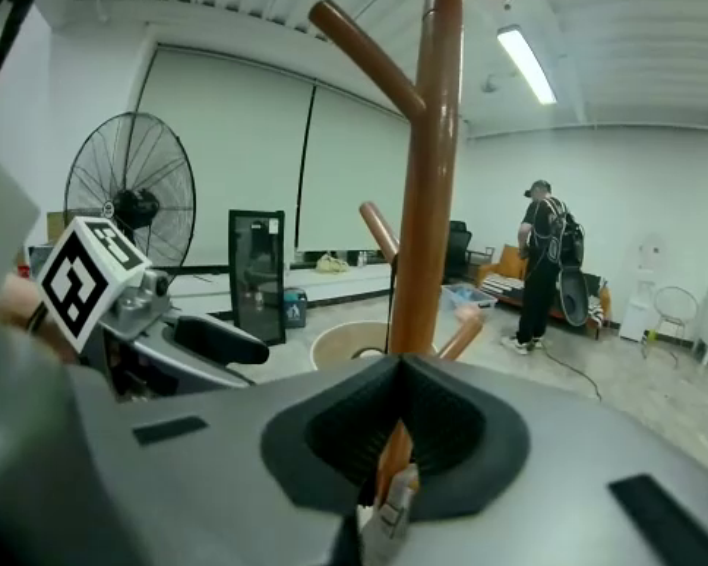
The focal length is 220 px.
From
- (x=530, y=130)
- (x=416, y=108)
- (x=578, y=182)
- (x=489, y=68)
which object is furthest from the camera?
(x=530, y=130)

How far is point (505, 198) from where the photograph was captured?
2723mm

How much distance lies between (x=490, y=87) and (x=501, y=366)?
2622 mm

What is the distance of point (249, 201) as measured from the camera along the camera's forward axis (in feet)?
6.87

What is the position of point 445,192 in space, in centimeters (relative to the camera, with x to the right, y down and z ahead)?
(5.4, -5.4, 11.7)

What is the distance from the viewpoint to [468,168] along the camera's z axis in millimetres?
3175

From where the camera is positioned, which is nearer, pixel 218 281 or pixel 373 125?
pixel 218 281

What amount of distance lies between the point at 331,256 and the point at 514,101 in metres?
3.21

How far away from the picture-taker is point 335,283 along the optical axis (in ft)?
8.27

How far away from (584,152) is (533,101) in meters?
1.01

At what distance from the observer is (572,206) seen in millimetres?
1912

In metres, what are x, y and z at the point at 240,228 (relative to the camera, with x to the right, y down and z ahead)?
(-0.788, -0.345, 1.455)

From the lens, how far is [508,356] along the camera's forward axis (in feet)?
5.34

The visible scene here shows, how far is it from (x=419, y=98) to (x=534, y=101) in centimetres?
347.2

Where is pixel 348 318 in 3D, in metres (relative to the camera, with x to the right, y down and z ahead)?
(-0.057, 0.372, 2.383)

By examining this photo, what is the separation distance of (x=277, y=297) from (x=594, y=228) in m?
3.67

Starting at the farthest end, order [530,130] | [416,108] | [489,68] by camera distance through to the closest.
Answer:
[530,130], [489,68], [416,108]

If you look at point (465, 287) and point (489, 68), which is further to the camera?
point (465, 287)

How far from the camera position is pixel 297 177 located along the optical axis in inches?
87.48

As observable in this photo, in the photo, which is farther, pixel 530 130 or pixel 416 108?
pixel 530 130

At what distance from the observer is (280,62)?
1563mm

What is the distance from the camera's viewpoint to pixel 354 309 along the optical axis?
8.502ft

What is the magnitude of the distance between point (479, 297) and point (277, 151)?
278.7 centimetres
